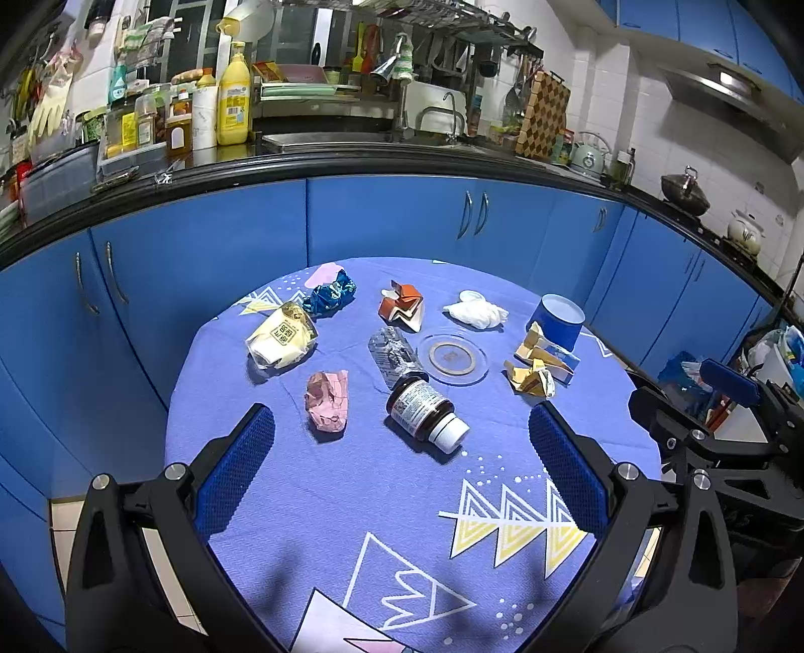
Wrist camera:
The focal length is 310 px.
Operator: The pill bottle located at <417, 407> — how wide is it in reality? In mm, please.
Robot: 42
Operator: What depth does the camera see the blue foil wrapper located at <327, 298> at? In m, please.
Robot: 0.380
